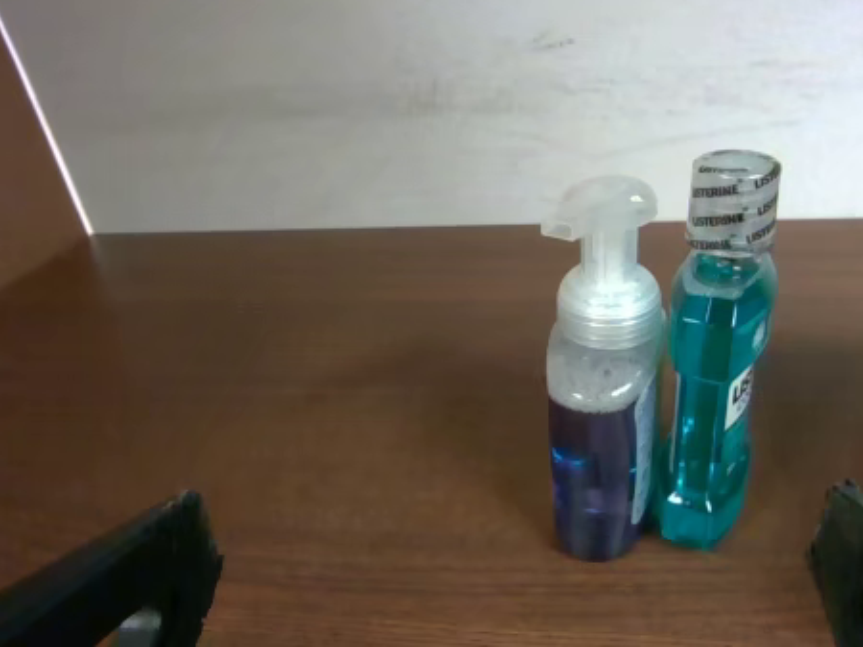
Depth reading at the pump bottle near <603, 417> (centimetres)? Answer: 24.2 centimetres
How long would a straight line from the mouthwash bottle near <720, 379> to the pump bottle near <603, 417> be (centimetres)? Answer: 4.8 centimetres
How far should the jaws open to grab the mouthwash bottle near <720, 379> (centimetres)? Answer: 3.5 centimetres
